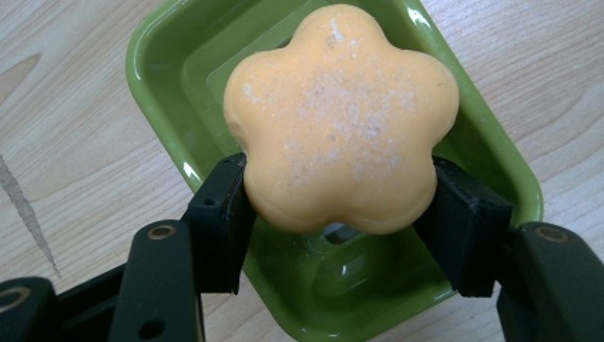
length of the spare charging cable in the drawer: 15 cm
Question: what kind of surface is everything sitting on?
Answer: it's a light surface with a wood-grain look.

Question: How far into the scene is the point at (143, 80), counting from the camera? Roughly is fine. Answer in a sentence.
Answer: Looking through the camera, the point at (143, 80) is about 0.10 m away.

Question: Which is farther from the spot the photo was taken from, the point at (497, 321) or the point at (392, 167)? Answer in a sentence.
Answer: Given the point at (497, 321) and the point at (392, 167), the farther one from the lens is the point at (497, 321).

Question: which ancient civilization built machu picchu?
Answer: the inca built machu picchu.

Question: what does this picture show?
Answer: a black gripper is holding a pale orange, flower-shaped object that looks like soap over a shiny green dish.

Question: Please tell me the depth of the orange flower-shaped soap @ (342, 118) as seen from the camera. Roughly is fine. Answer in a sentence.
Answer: The camera is separated from the orange flower-shaped soap @ (342, 118) by 0.08 m.

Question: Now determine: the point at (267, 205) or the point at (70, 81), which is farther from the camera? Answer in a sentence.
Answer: Of the pair the point at (267, 205) and the point at (70, 81), the one farther out is the point at (70, 81).

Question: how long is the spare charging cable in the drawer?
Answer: the spare charging cable is 15 cm long.

